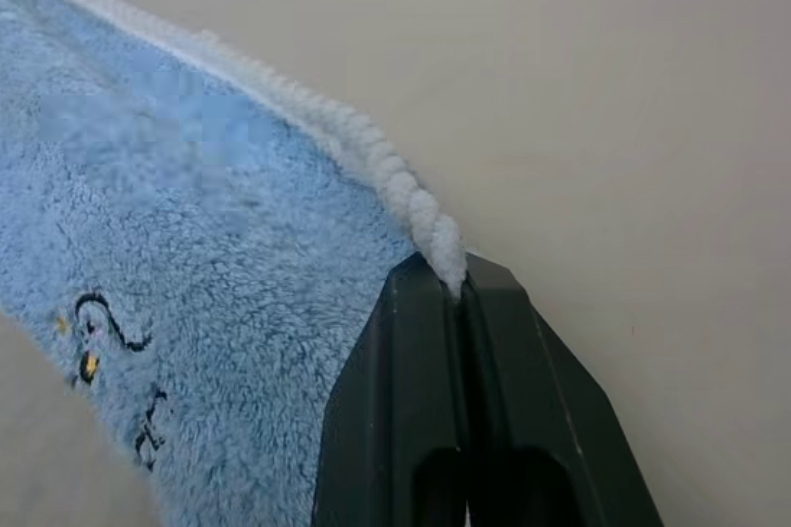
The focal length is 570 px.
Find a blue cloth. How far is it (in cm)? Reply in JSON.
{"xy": [171, 238], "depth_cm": 11.2}
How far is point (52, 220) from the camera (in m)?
0.125
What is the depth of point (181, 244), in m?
0.111
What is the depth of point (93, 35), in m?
0.155
